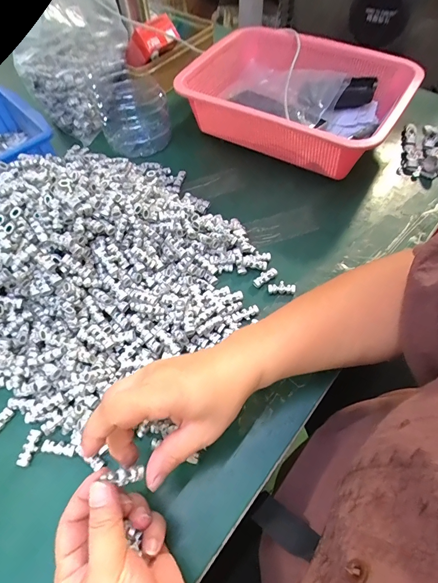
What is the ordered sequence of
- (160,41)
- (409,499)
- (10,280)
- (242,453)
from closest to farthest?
(409,499) < (242,453) < (10,280) < (160,41)

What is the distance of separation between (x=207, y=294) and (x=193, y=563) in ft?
0.768

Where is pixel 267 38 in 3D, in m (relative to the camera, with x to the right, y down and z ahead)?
(0.077, -0.406, 0.550)

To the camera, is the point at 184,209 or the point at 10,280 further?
the point at 184,209

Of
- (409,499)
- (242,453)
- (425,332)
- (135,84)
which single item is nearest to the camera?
(409,499)

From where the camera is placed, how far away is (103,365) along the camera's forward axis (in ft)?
1.086

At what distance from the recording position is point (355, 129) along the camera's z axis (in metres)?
0.507

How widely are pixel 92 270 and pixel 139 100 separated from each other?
0.300m

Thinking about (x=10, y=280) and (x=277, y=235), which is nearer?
(x=10, y=280)

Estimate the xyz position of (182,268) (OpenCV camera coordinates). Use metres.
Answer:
(-0.040, -0.026, 0.385)

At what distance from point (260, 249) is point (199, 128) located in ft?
0.822

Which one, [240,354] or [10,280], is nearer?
[240,354]

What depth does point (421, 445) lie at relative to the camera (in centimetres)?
19.8

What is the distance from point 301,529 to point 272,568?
0.144ft

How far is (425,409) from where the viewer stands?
0.718ft

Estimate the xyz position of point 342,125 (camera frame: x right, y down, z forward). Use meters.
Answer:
(0.184, -0.248, 0.511)

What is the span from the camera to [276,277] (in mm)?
402

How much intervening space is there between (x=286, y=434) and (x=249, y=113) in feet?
1.251

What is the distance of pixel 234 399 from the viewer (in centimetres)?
25.5

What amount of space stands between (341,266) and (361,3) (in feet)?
1.473

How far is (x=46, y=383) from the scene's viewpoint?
1.056 ft

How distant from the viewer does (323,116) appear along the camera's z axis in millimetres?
509

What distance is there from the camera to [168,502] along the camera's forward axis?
29.8 centimetres
